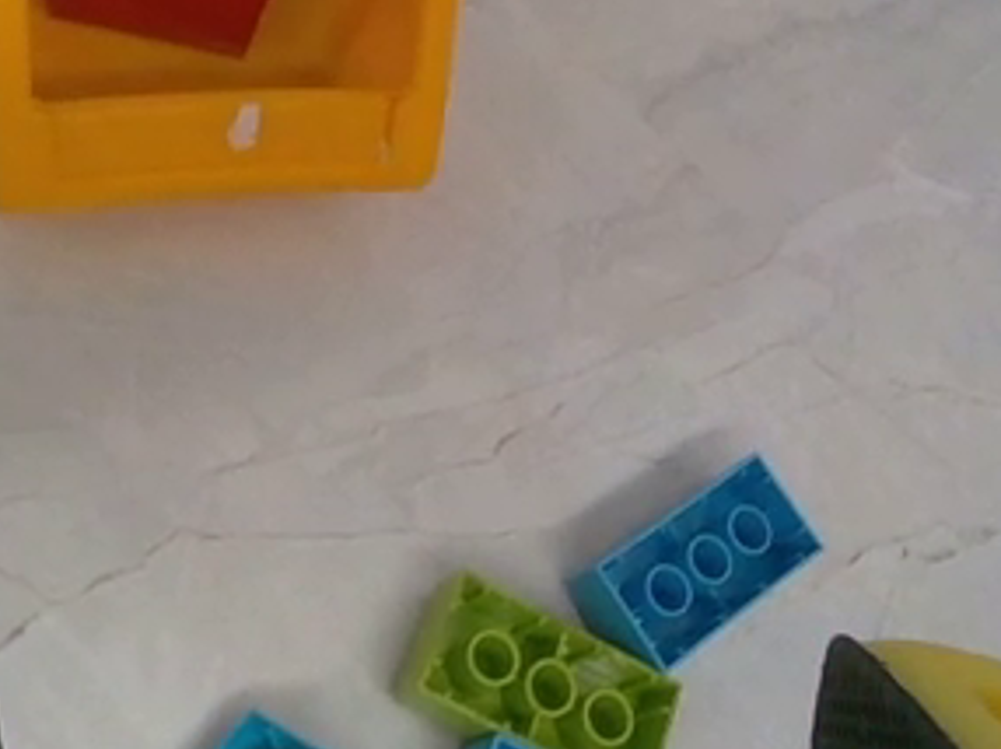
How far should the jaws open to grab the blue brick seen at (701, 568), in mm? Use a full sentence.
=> The width across the blue brick seen at (701, 568) works out to 31 millimetres.
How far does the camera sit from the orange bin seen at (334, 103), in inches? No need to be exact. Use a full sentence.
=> The distance between the lens and the orange bin seen at (334, 103) is 14 inches.
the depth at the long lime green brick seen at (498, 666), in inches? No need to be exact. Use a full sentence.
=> From where the picture was taken, the long lime green brick seen at (498, 666) is about 13 inches away.
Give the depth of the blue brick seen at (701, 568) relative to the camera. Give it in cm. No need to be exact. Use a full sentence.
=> Seen from the camera, the blue brick seen at (701, 568) lies at a depth of 37 centimetres.
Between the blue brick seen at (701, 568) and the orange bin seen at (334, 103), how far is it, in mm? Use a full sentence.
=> The distance separating the orange bin seen at (334, 103) and the blue brick seen at (701, 568) is roughly 159 millimetres.
